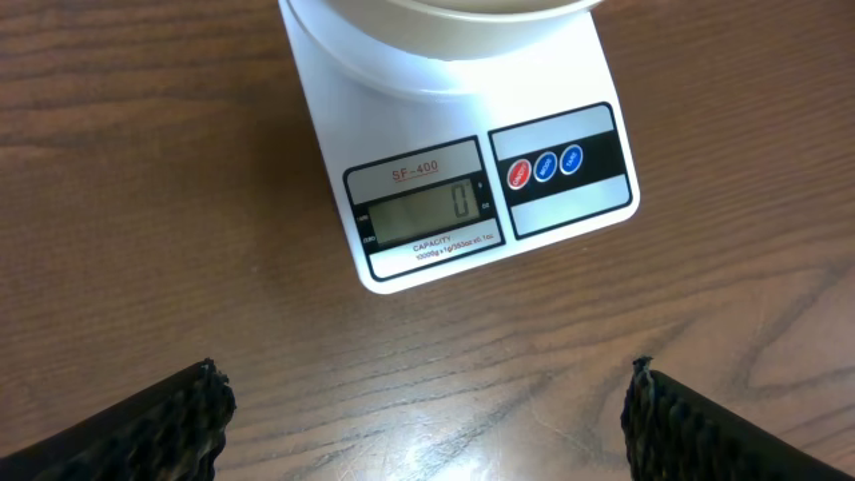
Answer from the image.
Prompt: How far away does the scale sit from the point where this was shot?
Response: 21.1 cm.

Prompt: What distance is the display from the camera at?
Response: 21.0 cm.

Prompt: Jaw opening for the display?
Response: 1.9 cm.

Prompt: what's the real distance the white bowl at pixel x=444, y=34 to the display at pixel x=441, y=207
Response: 8.6 cm.

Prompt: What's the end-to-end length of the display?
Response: 5.0 cm.

